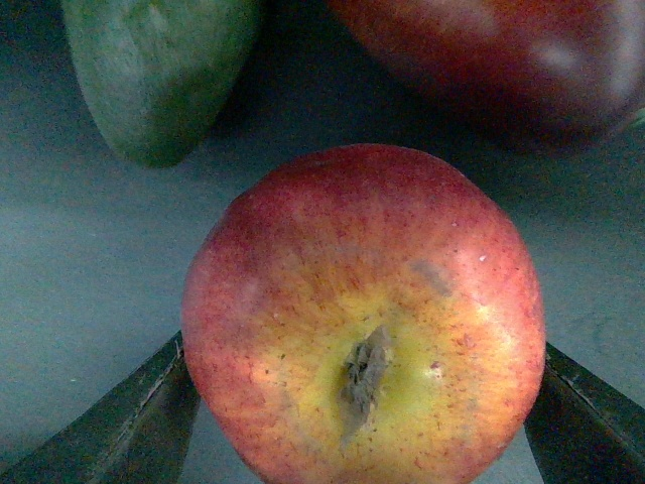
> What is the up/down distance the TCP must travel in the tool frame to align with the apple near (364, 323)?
Up by 3.0cm.
